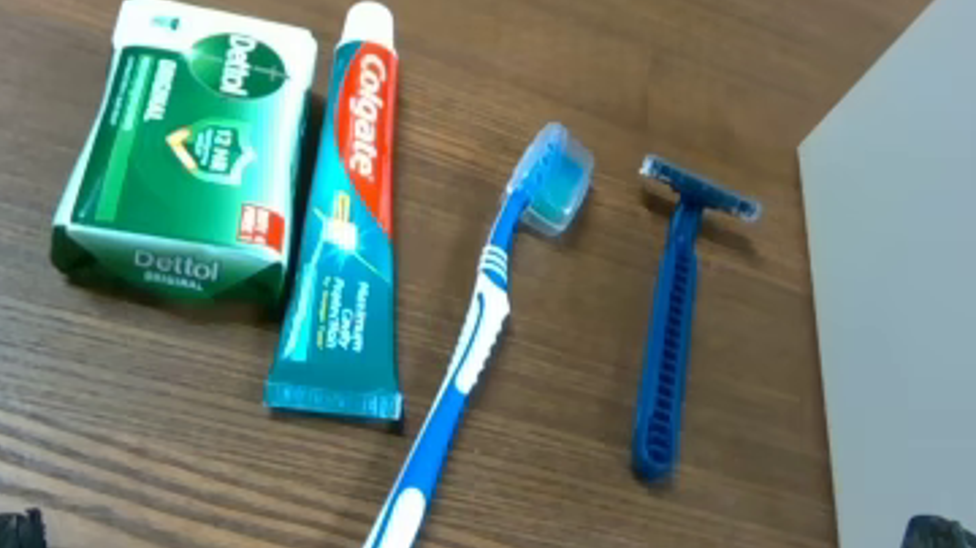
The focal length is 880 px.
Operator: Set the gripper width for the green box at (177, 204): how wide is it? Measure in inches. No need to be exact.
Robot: 2
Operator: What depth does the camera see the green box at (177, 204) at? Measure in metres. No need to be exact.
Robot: 0.22
